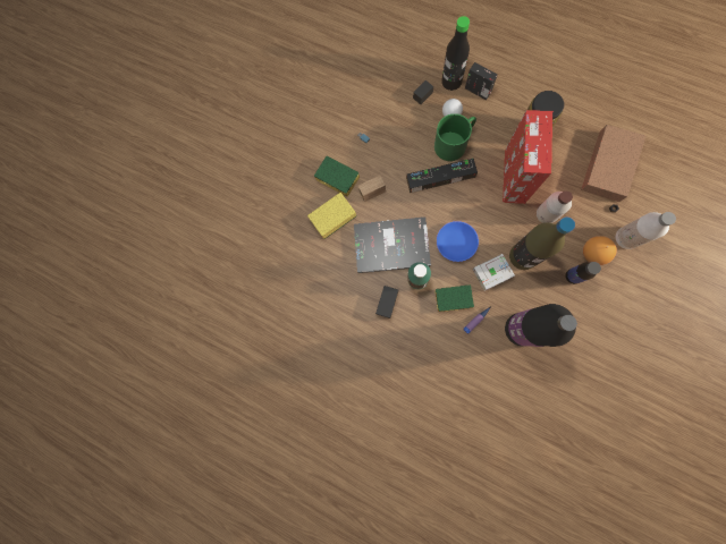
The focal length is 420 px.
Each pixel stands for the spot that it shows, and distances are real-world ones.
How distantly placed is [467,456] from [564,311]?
460 millimetres

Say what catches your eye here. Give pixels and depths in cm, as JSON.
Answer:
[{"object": "block", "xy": [372, 188], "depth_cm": 114.6}, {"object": "bowl", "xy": [457, 241], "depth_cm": 114.6}, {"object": "bottle", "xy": [644, 229], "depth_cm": 98.9}]

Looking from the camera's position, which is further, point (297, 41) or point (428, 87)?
point (297, 41)

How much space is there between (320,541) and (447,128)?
1140 mm

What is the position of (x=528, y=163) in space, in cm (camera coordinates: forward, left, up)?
(95.7, -37.7, 24.7)

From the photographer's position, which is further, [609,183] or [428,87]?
[428,87]

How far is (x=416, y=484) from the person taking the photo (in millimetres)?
1052

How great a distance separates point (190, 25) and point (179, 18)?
4.6cm

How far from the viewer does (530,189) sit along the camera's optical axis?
105.2 centimetres

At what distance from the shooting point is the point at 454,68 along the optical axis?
1133 millimetres

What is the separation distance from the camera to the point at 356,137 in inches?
48.44

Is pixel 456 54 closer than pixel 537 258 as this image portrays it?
No

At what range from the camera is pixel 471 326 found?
1.089m

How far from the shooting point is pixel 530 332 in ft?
2.923

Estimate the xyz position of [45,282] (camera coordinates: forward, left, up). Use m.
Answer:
(1.238, 0.937, -0.032)

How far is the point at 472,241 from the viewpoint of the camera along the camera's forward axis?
1.137m

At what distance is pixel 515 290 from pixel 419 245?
282 millimetres

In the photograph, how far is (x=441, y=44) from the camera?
125.8 centimetres
